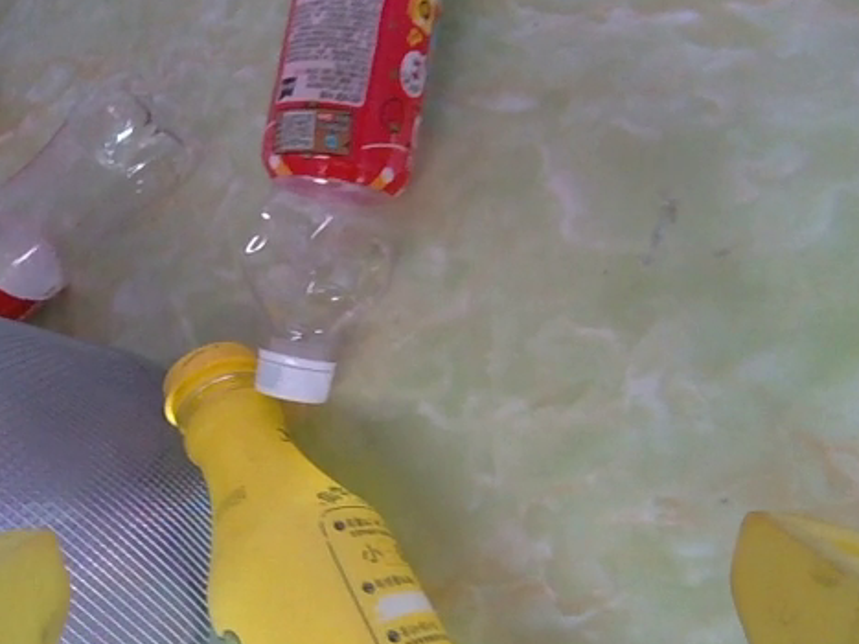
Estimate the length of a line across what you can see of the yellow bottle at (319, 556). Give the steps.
Physical size: about 6.3 cm
Endpoints: (210, 616), (384, 522)
Size in the image = sqrt((384 - 210)^2 + (616 - 522)^2) = 198 px
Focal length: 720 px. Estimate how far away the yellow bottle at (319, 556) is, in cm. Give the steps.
Distance from the camera = focal length * physical size / size in the image = 720 * 6.3 / 198 = 22.9 cm
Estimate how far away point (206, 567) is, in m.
0.277
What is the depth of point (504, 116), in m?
0.297
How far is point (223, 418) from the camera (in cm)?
27.6
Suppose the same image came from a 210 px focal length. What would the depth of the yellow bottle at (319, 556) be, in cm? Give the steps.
Distance from the camera = focal length * physical size / size in the image = 210 * 6.3 / 198 = 6.7 cm
